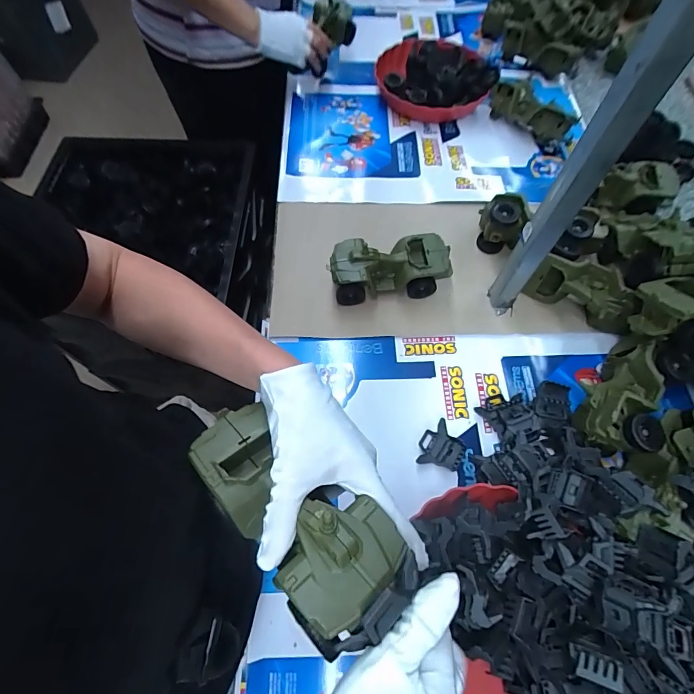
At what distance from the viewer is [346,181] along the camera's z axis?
2.378 feet

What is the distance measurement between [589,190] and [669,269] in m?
0.22

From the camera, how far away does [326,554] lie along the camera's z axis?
0.24 meters

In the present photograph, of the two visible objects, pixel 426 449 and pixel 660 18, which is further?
pixel 426 449

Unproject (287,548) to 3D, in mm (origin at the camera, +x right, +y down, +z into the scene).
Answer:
(-38, 130, 249)

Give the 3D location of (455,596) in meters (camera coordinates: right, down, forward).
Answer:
(0.065, 0.150, 0.233)

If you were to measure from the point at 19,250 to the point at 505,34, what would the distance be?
1.05 metres

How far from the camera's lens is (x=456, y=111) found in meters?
0.78

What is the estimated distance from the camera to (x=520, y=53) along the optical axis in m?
0.90

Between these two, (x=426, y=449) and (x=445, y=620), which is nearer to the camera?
(x=445, y=620)

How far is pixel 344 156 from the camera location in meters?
0.75

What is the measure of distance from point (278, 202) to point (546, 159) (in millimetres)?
539

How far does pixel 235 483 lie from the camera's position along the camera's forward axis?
280 millimetres

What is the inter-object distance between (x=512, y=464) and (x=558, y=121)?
66.2 centimetres

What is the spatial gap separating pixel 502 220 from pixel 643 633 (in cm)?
52.4

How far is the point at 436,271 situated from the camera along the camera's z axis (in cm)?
56.6

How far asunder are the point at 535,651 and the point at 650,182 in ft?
2.35

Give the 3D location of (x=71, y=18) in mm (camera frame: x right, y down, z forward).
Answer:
(-1229, -1467, 1731)

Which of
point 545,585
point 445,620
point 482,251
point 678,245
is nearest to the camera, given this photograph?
point 445,620

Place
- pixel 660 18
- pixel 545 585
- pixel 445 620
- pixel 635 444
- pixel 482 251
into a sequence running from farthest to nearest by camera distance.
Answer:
1. pixel 482 251
2. pixel 635 444
3. pixel 545 585
4. pixel 660 18
5. pixel 445 620

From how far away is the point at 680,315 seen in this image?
1.495 ft

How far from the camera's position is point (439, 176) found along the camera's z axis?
728 mm

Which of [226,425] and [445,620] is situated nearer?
[445,620]
